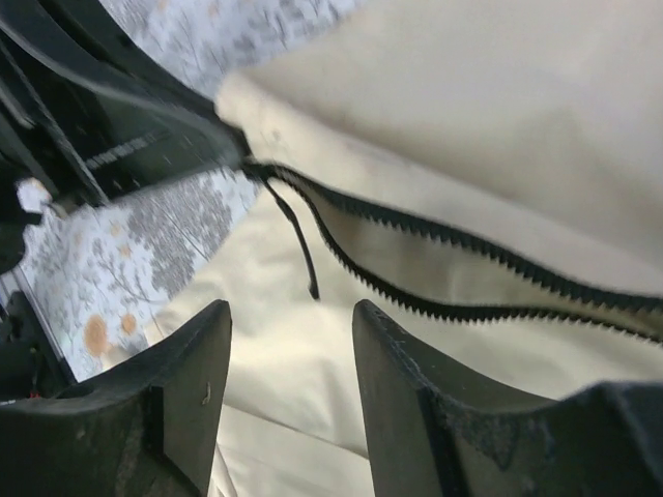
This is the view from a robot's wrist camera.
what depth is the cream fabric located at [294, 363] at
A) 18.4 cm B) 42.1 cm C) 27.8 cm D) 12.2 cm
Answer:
C
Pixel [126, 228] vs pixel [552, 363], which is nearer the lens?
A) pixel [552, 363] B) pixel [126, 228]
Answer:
A
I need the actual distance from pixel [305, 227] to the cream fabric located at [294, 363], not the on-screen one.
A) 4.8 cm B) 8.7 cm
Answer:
B
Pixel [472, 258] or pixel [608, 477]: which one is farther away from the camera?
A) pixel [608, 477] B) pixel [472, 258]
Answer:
B
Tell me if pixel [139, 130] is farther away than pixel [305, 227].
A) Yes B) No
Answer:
B
